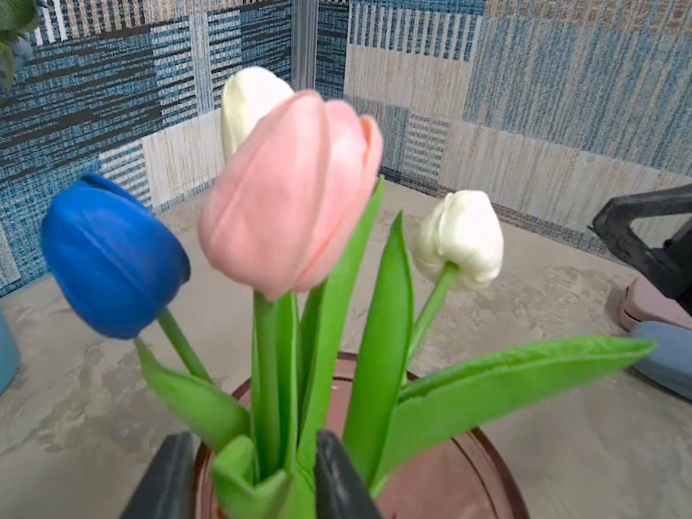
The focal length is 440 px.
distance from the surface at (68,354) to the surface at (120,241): 16 inches.
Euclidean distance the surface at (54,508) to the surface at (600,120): 28 inches.
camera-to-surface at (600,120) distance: 25 inches.
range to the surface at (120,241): 4 inches.
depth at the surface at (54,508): 13 inches.
